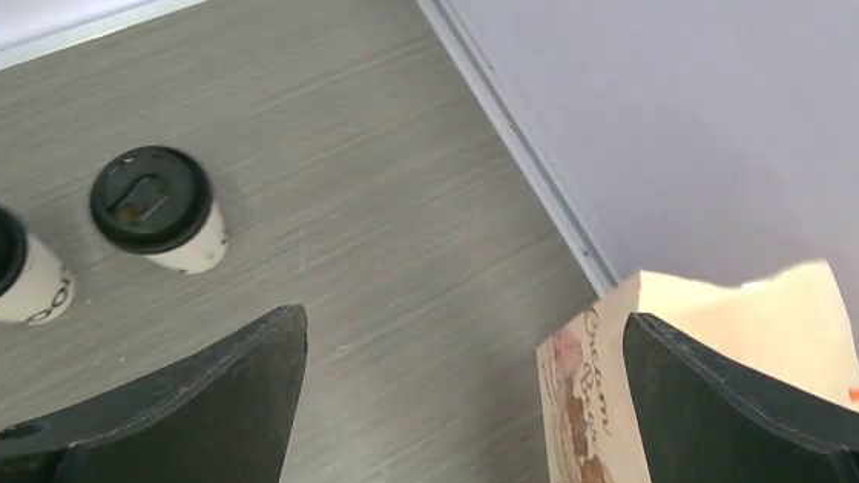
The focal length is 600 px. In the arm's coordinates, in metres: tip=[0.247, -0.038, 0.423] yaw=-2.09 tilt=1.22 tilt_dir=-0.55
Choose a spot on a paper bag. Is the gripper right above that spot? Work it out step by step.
Paper bag: pixel (783, 325)
Where the gripper would land: (420, 430)
Offset right in the image ≈ 0.193 m
Offset up in the image ≈ 0.043 m
Image right, in the arm's axes = (cos(yaw), sin(yaw)) = (cos(-2.09), sin(-2.09)) = (-0.496, -0.868)
Image up, in the arm's axes = (-sin(yaw), cos(yaw)) = (0.868, -0.496)
Move = offset right × image right + offset up × image up = 0.193 × (-0.496, -0.868) + 0.043 × (0.868, -0.496) = (-0.058, -0.189) m
Goal = tip + move = (0.247, -0.038) + (-0.058, -0.189) = (0.189, -0.227) m
Length of the move = √((-0.058)² + (-0.189)²) = 0.198 m
Lined up (within 0.02 m)? 0.198 ≥ 0.02, so no
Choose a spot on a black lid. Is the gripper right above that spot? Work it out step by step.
Black lid: pixel (152, 192)
Where the gripper would land: (420, 430)
Offset right in the image ≈ -0.212 m
Offset up in the image ≈ 0.162 m
Image right, in the arm's axes = (cos(yaw), sin(yaw)) = (cos(-2.09), sin(-2.09)) = (-0.496, -0.868)
Image up, in the arm's axes = (-sin(yaw), cos(yaw)) = (0.868, -0.496)
Move = offset right × image right + offset up × image up = -0.212 × (-0.496, -0.868) + 0.162 × (0.868, -0.496) = (0.246, 0.104) m
Goal = tip + move = (0.247, -0.038) + (0.246, 0.104) = (0.493, 0.066) m
Length of the move = √(0.246² + 0.104²) = 0.267 m
Lined up (within 0.02 m)? 0.267 ≥ 0.02, so no
